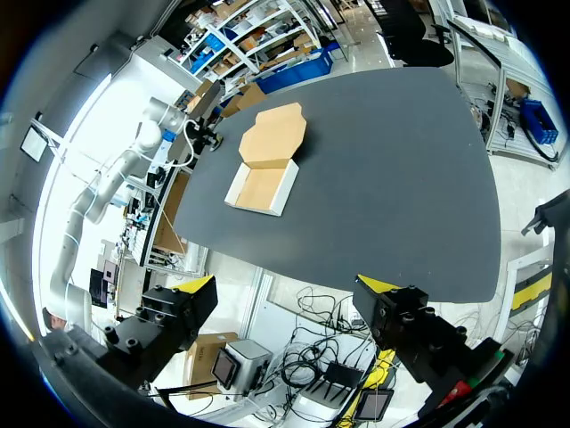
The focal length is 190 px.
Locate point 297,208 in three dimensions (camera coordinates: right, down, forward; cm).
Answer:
(2.4, -1.5, 44.2)

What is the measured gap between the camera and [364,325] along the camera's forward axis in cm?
81.7

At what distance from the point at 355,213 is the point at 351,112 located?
30.7cm

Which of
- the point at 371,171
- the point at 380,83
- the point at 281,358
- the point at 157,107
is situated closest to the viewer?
the point at 371,171

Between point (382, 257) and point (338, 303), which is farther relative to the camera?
point (338, 303)

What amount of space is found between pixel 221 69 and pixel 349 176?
355.1 centimetres

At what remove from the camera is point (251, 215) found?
52.1 cm

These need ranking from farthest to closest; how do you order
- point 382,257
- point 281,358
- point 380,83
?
1. point 281,358
2. point 380,83
3. point 382,257

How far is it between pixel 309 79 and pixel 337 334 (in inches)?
108.37

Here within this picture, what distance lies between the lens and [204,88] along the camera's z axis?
198.6 cm

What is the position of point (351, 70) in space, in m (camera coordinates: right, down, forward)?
(0.779, -1.729, 1.675)

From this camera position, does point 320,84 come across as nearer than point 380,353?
Yes

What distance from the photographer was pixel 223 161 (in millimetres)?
748

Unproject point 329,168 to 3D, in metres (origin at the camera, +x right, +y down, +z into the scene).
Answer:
(0.101, -0.108, 0.431)

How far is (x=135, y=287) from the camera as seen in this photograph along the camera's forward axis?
94.42 inches

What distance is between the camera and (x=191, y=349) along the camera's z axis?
0.903 meters

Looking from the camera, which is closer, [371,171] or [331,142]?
[371,171]

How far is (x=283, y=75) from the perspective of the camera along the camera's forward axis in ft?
6.839

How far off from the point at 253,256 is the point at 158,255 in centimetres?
235.1

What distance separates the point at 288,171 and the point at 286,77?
8.054ft

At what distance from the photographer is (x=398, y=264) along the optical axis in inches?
10.83

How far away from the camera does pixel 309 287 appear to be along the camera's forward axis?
3.701ft

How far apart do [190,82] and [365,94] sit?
3858mm
